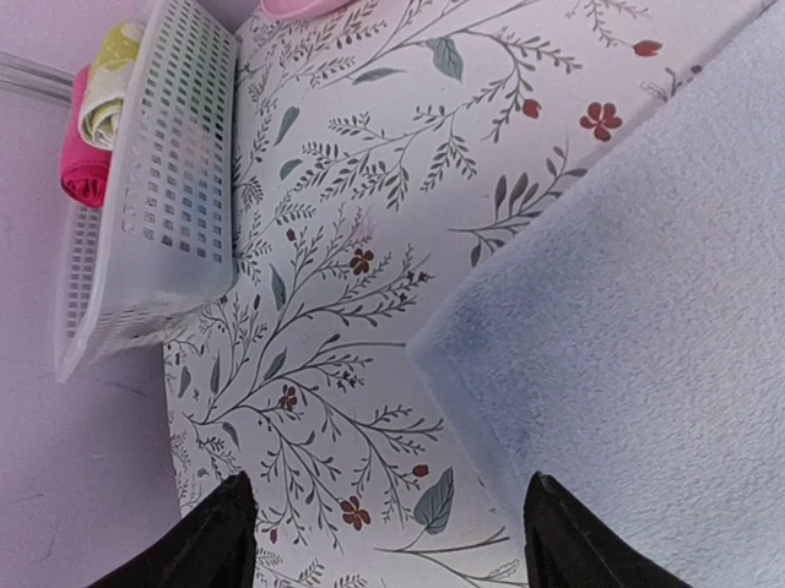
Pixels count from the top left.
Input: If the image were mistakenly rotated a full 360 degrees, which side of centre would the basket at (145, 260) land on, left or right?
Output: left
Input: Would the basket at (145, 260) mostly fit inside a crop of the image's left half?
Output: yes
